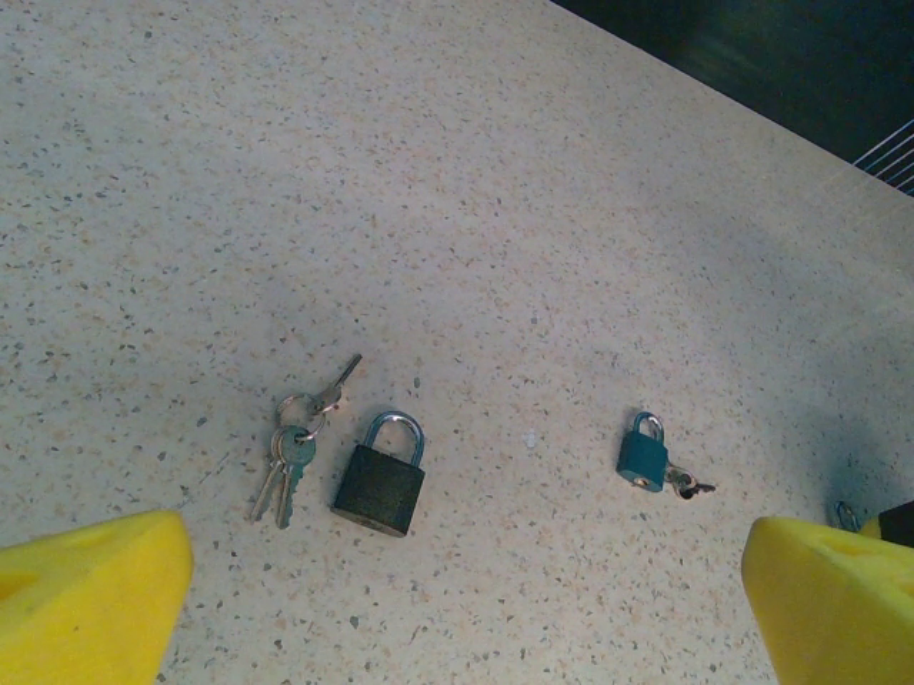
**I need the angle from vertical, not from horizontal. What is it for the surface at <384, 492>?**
88°

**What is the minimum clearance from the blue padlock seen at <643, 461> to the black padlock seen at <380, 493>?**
11.3 centimeters

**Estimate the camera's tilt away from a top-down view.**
37°

